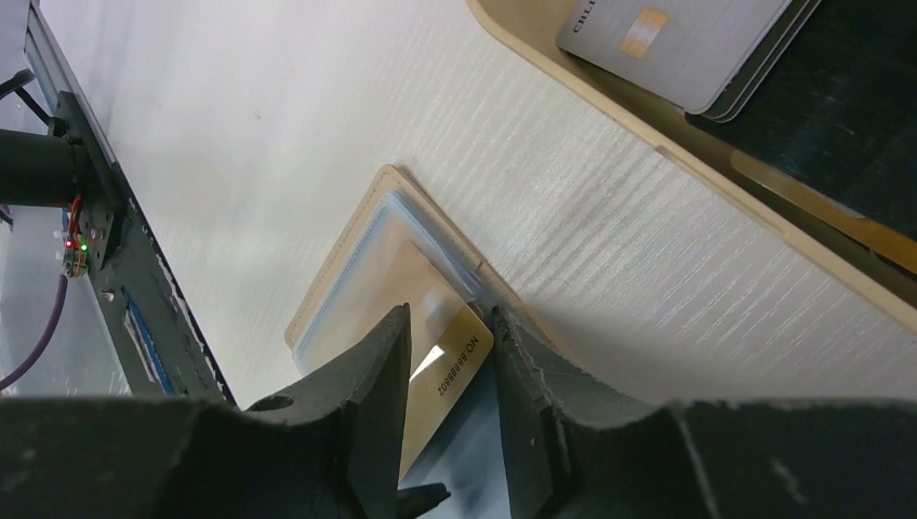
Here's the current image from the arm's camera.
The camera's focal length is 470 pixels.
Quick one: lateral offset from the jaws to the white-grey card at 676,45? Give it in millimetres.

Around 52 mm to the right.

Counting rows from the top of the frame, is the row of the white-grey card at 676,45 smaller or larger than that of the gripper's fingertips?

The row number is smaller for the white-grey card at 676,45.

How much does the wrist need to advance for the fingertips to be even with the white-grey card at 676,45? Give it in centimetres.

About 2.3 cm, forward only.

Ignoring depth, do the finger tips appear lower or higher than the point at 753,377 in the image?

In the image, the finger tips appear higher than the point at 753,377.

